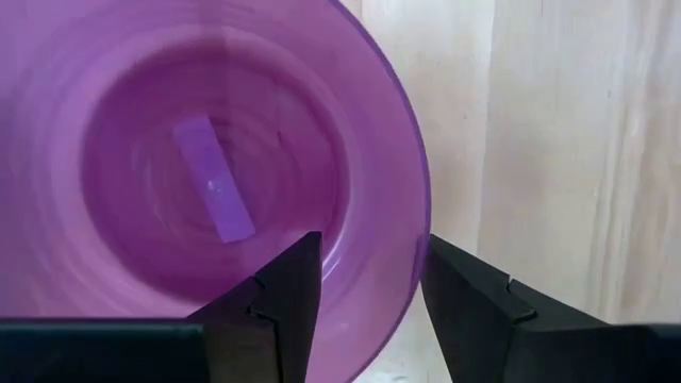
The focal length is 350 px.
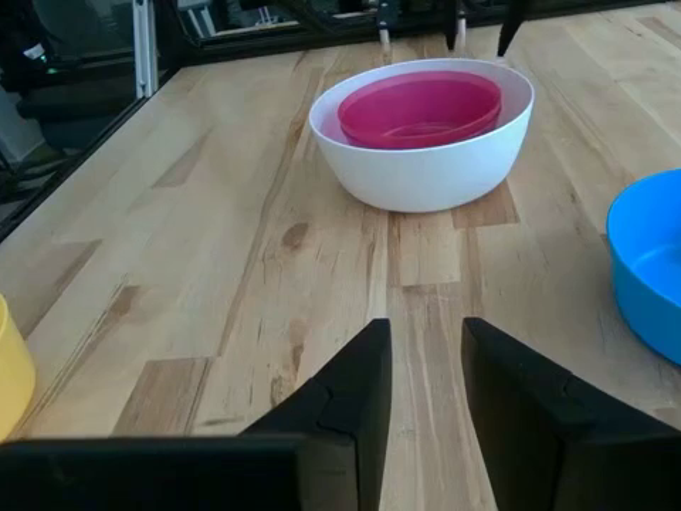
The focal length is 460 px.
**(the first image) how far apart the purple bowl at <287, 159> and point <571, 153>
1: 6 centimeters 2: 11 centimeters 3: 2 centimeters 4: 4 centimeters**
2

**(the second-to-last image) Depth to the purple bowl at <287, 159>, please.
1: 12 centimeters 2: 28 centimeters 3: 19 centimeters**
1

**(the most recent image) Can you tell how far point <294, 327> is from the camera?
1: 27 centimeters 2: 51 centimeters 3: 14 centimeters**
1

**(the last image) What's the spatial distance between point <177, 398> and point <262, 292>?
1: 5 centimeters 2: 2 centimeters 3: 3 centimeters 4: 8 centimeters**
4

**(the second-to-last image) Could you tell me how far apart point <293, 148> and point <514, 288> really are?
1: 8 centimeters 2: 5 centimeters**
1

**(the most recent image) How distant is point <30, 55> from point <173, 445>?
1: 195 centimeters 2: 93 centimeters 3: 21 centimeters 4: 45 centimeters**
2

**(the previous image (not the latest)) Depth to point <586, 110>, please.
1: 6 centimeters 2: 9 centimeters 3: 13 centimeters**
3

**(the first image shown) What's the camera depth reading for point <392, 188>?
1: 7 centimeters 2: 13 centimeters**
2

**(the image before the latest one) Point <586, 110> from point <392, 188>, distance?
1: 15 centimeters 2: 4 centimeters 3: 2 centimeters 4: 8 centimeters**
4

